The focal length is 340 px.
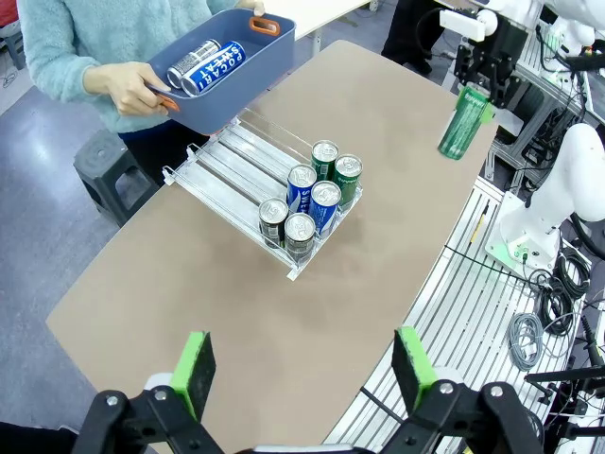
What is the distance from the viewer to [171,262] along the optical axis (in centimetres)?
66.1

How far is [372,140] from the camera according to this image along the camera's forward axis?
825mm

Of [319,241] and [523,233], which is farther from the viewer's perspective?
[523,233]

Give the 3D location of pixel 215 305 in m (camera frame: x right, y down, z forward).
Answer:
(-0.171, 0.143, 0.630)

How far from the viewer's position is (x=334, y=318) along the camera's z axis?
63.3 cm

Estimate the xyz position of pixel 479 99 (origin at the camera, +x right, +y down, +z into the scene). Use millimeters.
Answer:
(273, -203, 455)

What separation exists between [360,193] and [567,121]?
188.9 centimetres

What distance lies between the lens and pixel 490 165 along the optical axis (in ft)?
5.996

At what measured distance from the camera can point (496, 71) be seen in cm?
41.2

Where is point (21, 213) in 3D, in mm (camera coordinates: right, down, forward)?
(-1776, -109, 1612)

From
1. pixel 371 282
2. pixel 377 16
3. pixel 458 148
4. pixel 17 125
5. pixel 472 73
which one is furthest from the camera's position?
pixel 377 16

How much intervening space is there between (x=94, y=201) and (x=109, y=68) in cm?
137.2

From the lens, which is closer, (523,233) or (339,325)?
(339,325)

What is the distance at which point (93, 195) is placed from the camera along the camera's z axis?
1487mm

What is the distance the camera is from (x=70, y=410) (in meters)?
1.182

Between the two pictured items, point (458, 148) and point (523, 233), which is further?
point (523, 233)

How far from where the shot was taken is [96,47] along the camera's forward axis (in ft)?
1.788

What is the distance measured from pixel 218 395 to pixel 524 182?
2.141 m

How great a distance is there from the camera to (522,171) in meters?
1.803

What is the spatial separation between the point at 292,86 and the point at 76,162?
1111mm

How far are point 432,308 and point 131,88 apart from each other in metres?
0.794

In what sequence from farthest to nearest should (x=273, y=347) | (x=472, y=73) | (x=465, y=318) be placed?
(x=465, y=318) → (x=273, y=347) → (x=472, y=73)

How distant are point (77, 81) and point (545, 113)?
6.549ft
